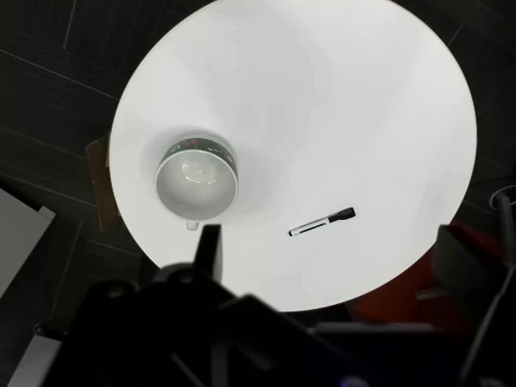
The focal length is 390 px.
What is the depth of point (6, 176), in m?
1.368
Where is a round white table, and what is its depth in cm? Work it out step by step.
Location: (325, 108)
Edges: (109, 155), (475, 155)
Apparent span = 475 - 109 = 366 px
Physical span: about 59.8 cm
Depth = focal length * physical span / apparent span = 390 * 59.8 / 366 = 63.7 cm
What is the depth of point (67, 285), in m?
1.637
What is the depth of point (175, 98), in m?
0.583
